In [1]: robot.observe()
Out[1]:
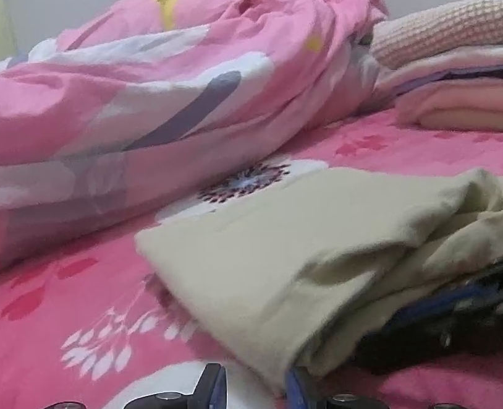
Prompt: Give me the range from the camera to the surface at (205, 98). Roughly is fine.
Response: Around 595 mm.

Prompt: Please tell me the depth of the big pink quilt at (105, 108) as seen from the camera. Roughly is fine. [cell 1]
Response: Around 521 mm.

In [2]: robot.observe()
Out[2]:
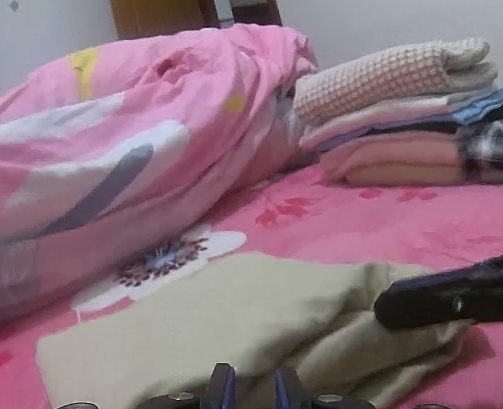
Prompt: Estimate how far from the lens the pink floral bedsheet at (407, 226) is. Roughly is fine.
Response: Around 480 mm.

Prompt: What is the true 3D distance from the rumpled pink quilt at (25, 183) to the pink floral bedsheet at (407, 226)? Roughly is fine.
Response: Around 431 mm.

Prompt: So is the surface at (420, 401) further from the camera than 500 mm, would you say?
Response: Nope.

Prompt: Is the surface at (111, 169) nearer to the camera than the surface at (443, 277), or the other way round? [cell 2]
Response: The surface at (443, 277).

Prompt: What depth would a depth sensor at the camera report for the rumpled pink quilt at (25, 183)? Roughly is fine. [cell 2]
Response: Around 490 mm.

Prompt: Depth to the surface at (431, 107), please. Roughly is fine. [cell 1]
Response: Around 749 mm.

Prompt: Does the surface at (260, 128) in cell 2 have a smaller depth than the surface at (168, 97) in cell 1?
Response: Nope.

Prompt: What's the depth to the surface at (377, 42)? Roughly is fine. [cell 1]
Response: Around 773 mm.

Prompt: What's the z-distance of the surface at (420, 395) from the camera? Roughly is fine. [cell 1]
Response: Around 174 mm.

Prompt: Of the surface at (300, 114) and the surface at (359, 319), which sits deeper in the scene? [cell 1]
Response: The surface at (300, 114).

